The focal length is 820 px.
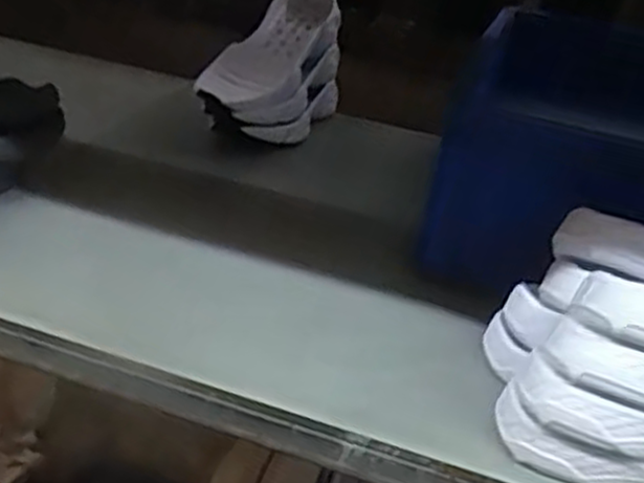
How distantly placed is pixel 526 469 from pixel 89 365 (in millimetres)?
325

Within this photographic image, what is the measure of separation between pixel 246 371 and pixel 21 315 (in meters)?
0.183

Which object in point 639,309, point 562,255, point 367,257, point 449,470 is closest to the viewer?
point 639,309

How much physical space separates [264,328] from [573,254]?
9.55 inches

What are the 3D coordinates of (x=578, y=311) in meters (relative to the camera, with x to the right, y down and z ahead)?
(0.162, 0.044, 0.525)

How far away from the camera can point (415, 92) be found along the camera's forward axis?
1.679 m

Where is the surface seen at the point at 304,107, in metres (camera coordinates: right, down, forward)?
(-0.023, -0.166, 1.020)

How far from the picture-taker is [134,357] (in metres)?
0.596

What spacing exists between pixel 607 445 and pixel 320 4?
72.1 cm

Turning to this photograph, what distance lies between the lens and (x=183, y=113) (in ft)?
3.323

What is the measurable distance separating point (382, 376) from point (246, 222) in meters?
0.286

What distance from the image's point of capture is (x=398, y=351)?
667mm

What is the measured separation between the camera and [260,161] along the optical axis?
96.5 cm

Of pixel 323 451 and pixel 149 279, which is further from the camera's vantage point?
pixel 149 279

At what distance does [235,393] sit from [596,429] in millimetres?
242

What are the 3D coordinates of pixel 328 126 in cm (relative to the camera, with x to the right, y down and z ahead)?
(0.7, -15.2, 108.7)

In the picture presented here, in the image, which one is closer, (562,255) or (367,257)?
(562,255)

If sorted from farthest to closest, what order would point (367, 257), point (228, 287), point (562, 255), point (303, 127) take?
point (303, 127) → point (367, 257) → point (228, 287) → point (562, 255)

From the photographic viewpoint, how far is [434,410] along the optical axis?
602mm

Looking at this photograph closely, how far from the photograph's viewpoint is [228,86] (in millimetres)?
1001

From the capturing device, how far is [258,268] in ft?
2.422

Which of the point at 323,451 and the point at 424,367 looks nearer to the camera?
the point at 323,451

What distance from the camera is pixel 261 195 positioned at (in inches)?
34.61
